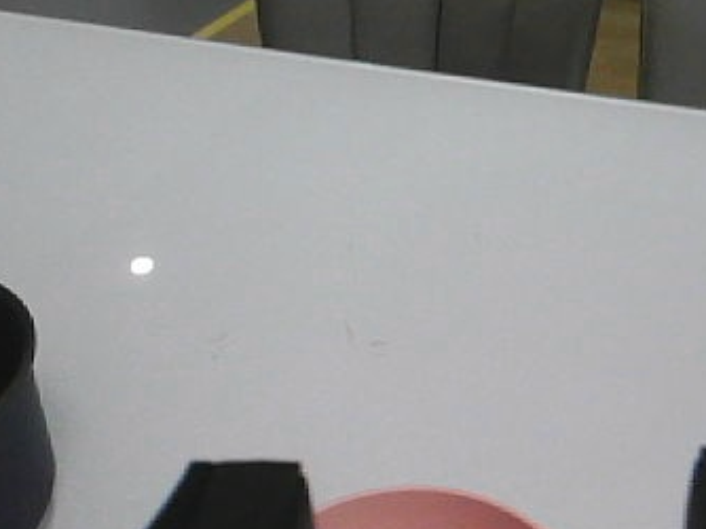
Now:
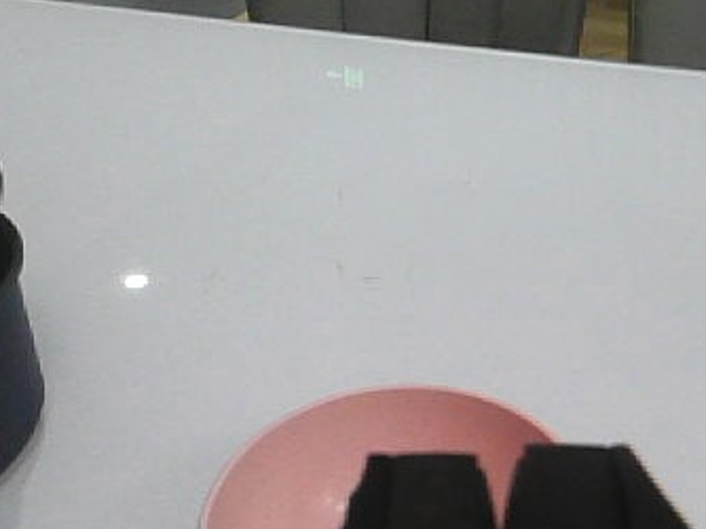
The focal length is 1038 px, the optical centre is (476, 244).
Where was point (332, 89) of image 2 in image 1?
[343, 126]
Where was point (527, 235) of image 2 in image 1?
[535, 297]
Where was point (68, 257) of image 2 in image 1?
[78, 314]
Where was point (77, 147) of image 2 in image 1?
[87, 188]
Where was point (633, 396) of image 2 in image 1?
[638, 482]
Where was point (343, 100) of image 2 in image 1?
[353, 138]
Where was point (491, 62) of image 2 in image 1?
[502, 97]
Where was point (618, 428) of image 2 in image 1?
[623, 518]
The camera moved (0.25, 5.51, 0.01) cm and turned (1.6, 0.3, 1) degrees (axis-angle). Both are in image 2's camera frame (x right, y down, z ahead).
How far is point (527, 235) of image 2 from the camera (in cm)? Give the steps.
In image 1: (535, 297)
Lens distortion: small
With the camera's turn undone = (535, 297) rotated by (-1.6, -0.3, -1) degrees = (531, 325)
Parallax in y = 325 - 235 = 90 px
Pixels from centre = 325 - 244 = 81 px
Depth = (focal length * move down - pixels from centre * move ahead) / parallax = (1038 * 5.51 - 81 * 0.01) / 90 = (5719.38 - 0.81) / 90 = 5718.57 / 90 = 63.5 cm
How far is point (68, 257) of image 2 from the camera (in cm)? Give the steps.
In image 1: (78, 314)
Lens distortion: small
With the camera's turn undone = (78, 314) rotated by (-1.6, -0.3, -1) degrees = (72, 350)
Parallax in y = 350 - 257 = 93 px
Pixels from centre = 350 - 244 = 106 px
Depth = (focal length * move down - pixels from centre * move ahead) / parallax = (1038 * 5.51 - 106 * 0.01) / 93 = (5719.38 - 1.06) / 93 = 5718.32 / 93 = 61.5 cm
